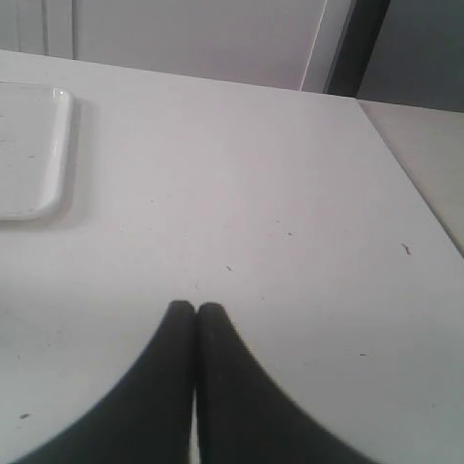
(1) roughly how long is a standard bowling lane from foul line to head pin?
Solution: about 60 feet
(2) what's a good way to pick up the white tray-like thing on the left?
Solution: pinch it by the rim
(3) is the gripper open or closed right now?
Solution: it's closed
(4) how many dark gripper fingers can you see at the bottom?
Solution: there are two dark fingers.
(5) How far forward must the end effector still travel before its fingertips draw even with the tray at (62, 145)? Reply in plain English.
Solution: Estimated 391 mm.
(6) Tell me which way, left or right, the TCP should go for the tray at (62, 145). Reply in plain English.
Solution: The tray at (62, 145)? left.
